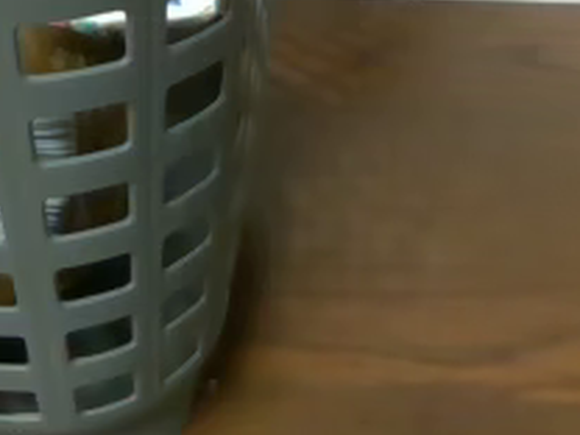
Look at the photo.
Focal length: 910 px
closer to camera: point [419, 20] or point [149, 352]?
point [149, 352]
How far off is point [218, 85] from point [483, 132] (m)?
about 0.268 meters
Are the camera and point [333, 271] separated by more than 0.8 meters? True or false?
false
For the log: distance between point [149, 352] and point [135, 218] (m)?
about 0.055 meters
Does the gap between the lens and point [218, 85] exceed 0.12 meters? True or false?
true
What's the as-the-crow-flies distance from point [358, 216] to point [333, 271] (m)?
about 0.042 meters
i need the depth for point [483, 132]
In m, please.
about 0.469 meters
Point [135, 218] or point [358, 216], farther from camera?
point [358, 216]
